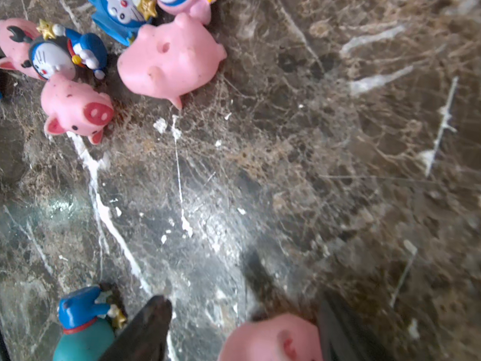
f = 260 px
pre-approach gripper alignment for the teal-and-blue figurine @ (82, 338): 8.9 centimeters to the left; 5.5 centimeters down
remaining gripper advance to the teal-and-blue figurine @ (82, 338): 2.1 centimeters
